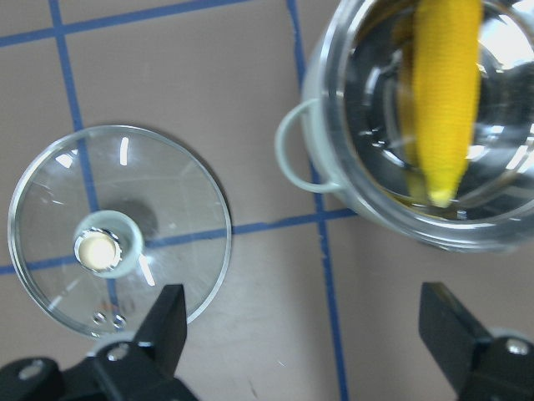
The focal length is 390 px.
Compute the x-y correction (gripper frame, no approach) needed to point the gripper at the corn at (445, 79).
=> 121 mm right, 100 mm up.
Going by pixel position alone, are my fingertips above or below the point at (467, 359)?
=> Above.
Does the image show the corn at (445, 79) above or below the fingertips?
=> Above.
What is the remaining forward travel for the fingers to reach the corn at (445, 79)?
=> About 176 mm.
